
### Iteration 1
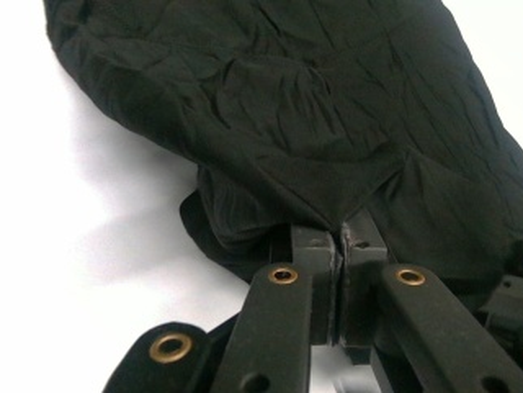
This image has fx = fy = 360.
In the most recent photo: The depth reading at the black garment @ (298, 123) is 22.2 centimeters.

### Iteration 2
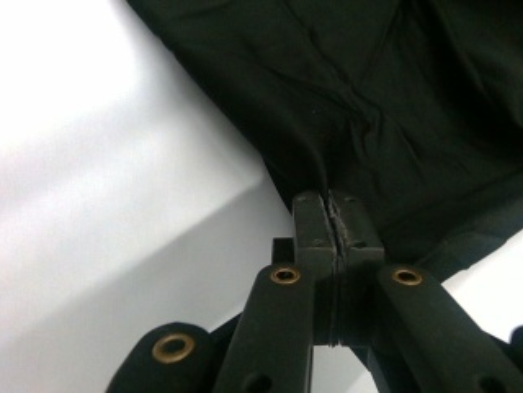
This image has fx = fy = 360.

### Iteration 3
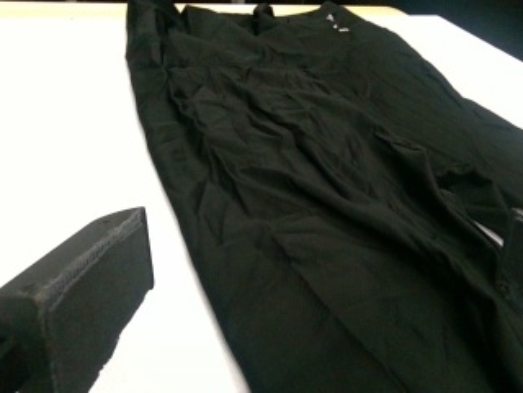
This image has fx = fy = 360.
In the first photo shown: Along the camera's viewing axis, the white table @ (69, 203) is 17.9 centimeters out.
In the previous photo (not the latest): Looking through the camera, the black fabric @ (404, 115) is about 16.5 centimeters away.
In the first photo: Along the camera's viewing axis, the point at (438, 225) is 22.6 centimeters out.
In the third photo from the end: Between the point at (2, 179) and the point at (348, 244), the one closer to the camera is the point at (348, 244).
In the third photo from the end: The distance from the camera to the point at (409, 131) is 26.0 centimeters.
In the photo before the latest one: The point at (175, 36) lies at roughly 13.8 centimeters from the camera.
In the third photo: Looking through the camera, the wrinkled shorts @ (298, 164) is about 25.6 centimeters away.
